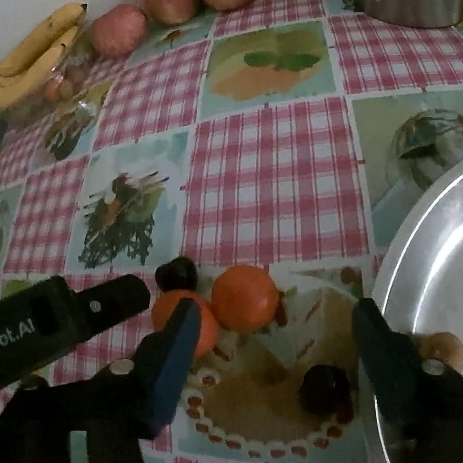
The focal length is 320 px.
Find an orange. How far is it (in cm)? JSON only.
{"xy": [244, 295], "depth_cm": 15.8}
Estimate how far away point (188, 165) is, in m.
0.24
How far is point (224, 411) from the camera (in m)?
0.16
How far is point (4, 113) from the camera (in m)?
0.34
